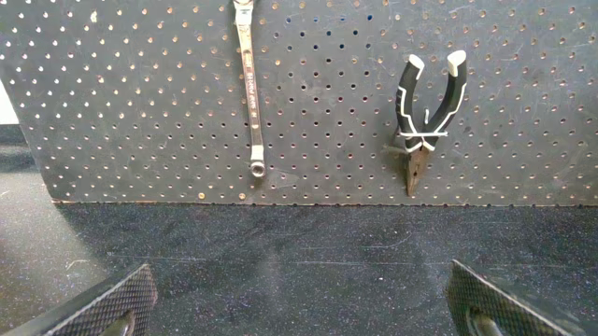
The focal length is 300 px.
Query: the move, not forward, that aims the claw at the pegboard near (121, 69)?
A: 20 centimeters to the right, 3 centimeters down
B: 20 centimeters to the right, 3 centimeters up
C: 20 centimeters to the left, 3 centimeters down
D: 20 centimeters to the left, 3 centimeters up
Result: D
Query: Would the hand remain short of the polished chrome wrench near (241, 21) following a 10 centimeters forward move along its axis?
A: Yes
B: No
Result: A
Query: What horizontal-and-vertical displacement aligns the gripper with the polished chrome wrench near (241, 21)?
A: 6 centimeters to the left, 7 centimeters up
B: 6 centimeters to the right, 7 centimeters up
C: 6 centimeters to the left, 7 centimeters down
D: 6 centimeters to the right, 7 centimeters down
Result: A
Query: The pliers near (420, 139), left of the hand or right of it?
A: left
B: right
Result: B
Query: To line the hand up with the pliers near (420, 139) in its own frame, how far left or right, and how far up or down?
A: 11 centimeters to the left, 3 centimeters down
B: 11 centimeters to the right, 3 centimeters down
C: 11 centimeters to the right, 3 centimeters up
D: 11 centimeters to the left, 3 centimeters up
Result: B
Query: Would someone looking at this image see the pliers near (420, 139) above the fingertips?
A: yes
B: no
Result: A
